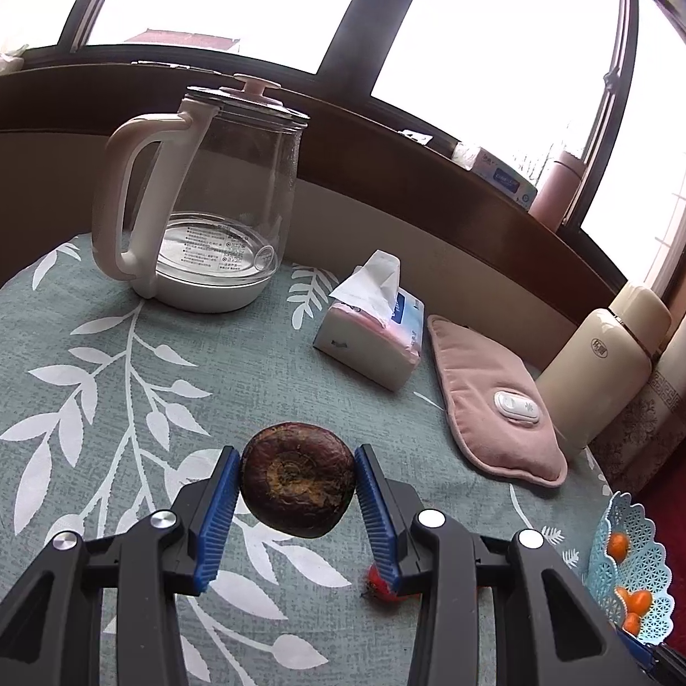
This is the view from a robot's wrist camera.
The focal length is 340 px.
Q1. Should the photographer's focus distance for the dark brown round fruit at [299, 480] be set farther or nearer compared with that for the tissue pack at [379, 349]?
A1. nearer

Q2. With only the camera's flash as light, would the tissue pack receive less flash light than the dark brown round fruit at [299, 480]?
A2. yes

